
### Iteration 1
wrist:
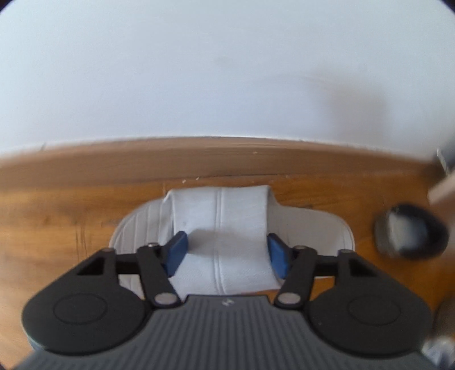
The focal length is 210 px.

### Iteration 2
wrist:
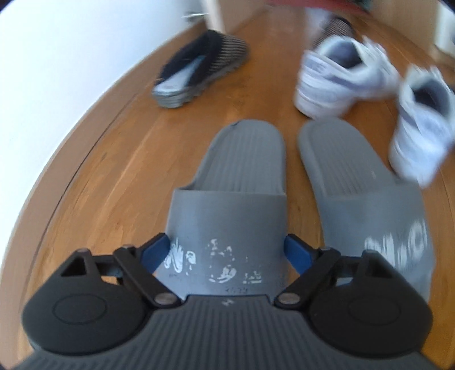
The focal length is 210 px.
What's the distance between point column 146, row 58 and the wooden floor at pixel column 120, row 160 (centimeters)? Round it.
approx 29 centimetres
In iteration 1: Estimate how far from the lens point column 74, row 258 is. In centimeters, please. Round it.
Approximately 18 centimetres.
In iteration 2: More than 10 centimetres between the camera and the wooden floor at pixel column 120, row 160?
yes
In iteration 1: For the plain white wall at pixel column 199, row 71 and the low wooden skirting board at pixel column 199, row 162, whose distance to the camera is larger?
The low wooden skirting board, I'd say.
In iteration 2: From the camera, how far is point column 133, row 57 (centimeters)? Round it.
Its depth is about 37 centimetres.
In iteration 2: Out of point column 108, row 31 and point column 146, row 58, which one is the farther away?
Point column 146, row 58 is further.
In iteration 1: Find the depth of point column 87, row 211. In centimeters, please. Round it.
Point column 87, row 211 sits about 20 centimetres away.
